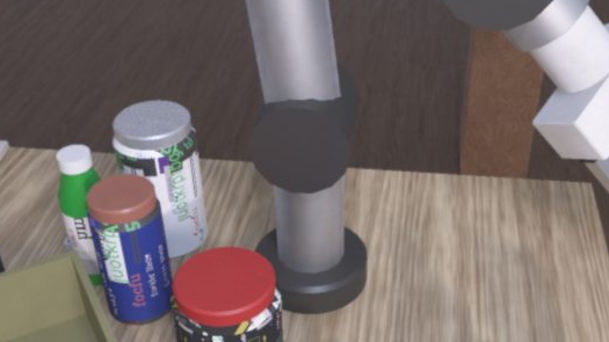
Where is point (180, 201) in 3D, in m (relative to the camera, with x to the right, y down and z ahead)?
(-0.122, 0.030, 0.781)

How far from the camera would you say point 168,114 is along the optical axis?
77.1 cm

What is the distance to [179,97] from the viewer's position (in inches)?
108.77

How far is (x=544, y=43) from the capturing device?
58.5 centimetres

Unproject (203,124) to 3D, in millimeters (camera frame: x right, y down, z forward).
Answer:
(-331, -152, 2609)

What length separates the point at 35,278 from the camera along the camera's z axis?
2.318 feet

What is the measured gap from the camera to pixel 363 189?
2.998ft

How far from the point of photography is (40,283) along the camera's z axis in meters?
0.71

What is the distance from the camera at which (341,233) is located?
744 mm

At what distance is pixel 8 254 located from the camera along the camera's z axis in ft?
2.73
